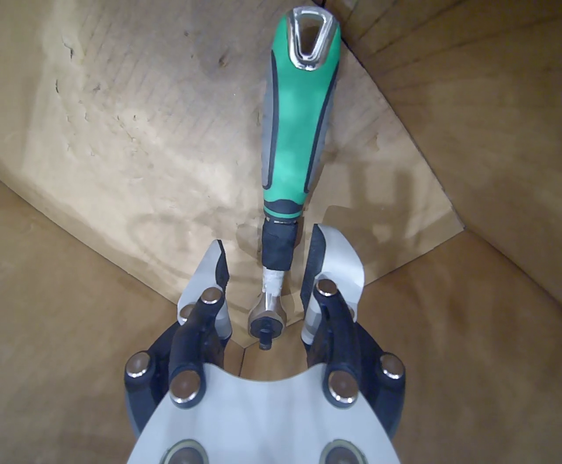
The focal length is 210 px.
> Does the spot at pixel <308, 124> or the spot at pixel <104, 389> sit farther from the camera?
The spot at pixel <104, 389>
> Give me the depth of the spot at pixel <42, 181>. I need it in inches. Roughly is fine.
6 inches
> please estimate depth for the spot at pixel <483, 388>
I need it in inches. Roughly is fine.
3 inches
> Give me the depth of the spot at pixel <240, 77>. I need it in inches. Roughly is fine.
4 inches
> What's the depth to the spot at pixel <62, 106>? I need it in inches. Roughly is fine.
5 inches
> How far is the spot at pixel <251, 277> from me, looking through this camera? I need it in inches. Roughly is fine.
7 inches
